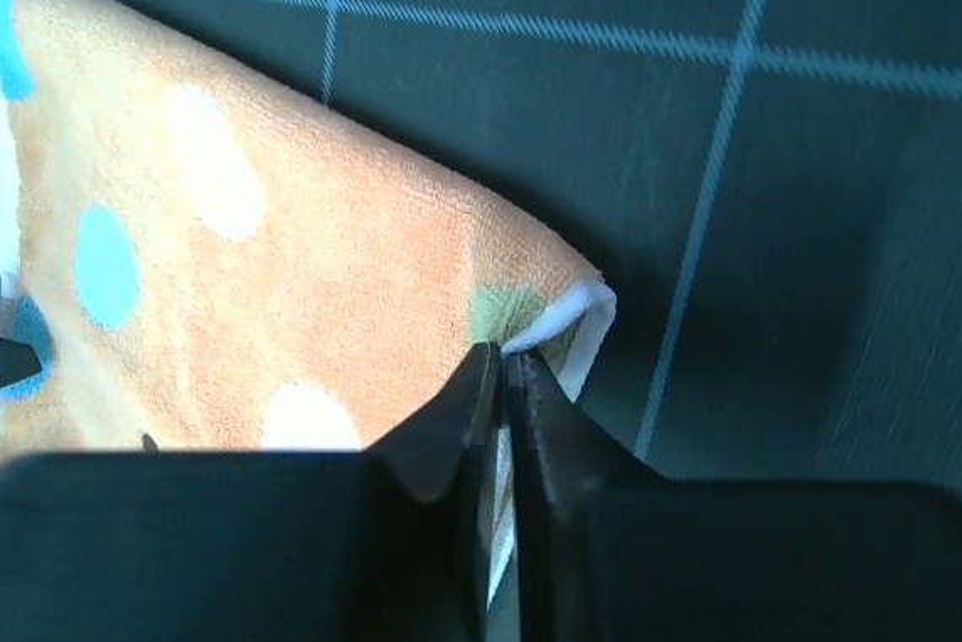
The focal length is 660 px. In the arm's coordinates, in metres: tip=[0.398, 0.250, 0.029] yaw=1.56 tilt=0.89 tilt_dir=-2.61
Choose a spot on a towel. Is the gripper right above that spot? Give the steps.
Towel: pixel (236, 270)
Going straight down, the gripper lands at: (529, 350)
Error right in the picture ≈ -0.102 m
Error up in the picture ≈ 0.013 m
Picture right, in the arm's axes = (cos(yaw), sin(yaw)) = (cos(1.56), sin(1.56)) = (0.011, 1.000)
Picture up, in the arm's axes = (-sin(yaw), cos(yaw)) = (-1.000, 0.011)
Move = error right × picture right + error up × picture up = -0.102 × (0.011, 1.000) + 0.013 × (-1.000, 0.011) = (-0.014, -0.102) m
Target = tip + move = (0.398, 0.250) + (-0.014, -0.102) = (0.384, 0.148) m
Distance to move = √((-0.014)² + (-0.102)²) = 0.103 m
Lined up (within 0.02 m)? 0.103 ≥ 0.02, so no
